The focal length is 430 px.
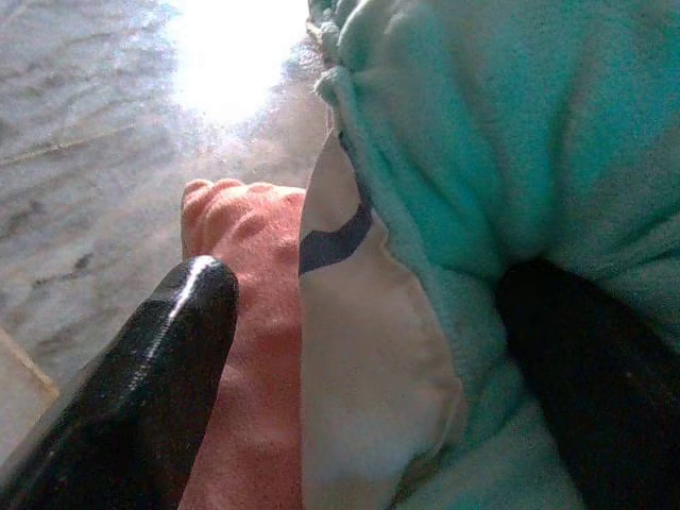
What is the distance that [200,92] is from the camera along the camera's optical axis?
2.369ft

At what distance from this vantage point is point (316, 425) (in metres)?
0.08

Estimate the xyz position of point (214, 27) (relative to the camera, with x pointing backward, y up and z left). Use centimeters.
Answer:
(-86.0, 45.5, 25.7)

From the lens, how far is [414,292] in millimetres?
75

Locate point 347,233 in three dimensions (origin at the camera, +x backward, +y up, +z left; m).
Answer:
(-0.084, 0.004, -0.001)

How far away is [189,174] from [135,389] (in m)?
0.60

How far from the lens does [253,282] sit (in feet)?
0.43

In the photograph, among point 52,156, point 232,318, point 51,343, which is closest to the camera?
point 232,318

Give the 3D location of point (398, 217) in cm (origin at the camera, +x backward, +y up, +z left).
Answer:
(-7.8, 0.7, -1.0)

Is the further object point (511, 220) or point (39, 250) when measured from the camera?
point (39, 250)

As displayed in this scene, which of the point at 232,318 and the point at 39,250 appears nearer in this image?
the point at 232,318

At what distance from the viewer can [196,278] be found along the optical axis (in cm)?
8.5

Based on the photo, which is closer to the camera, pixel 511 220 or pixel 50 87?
pixel 511 220

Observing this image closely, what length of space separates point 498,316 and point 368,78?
0.174 ft

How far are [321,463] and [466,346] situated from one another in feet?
0.11

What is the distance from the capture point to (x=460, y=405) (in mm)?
72

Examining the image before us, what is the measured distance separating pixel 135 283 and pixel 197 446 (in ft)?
1.48

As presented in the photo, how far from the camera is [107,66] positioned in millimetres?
667

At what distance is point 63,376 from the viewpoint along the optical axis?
0.41 meters

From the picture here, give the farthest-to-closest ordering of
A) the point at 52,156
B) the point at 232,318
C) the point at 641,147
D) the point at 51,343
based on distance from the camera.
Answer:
the point at 52,156
the point at 51,343
the point at 232,318
the point at 641,147

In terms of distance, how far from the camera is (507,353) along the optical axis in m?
0.08

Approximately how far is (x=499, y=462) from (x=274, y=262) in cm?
8.6

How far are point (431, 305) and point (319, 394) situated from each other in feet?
0.09
